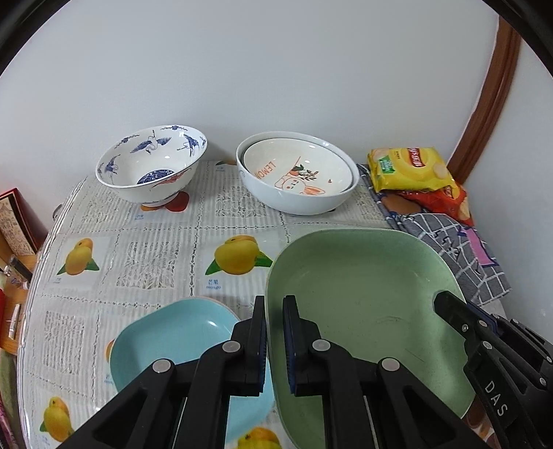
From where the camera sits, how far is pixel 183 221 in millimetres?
307

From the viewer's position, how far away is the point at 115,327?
0.19 m

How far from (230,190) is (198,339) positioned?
24.5 centimetres

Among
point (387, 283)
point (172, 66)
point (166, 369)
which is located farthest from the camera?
point (172, 66)

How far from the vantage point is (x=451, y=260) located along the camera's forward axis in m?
0.25

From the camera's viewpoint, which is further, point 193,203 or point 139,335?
point 193,203

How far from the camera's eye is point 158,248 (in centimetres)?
27.0

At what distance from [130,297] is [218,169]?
0.903 feet

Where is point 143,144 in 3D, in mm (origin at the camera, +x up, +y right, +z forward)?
(151, -238, 338)

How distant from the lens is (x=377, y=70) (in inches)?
13.31

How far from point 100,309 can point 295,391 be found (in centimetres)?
26.2

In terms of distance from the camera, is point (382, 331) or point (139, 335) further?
point (139, 335)

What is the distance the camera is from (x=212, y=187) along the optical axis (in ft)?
1.21

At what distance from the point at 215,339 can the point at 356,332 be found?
13.9cm

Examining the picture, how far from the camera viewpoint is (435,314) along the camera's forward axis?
5.35 inches

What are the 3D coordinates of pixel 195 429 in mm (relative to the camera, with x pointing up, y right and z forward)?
(-49, -20, 35)

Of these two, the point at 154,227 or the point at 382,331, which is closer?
the point at 382,331

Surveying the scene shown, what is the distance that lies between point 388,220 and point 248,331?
1.188 feet

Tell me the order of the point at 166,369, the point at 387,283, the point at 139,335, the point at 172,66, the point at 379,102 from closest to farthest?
the point at 166,369 < the point at 387,283 < the point at 139,335 < the point at 172,66 < the point at 379,102

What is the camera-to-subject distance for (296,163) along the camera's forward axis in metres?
0.42

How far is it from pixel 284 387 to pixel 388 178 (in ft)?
1.30

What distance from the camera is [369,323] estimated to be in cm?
13.5

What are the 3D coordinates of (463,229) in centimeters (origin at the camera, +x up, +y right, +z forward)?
(0.1, 37.3, 33.3)
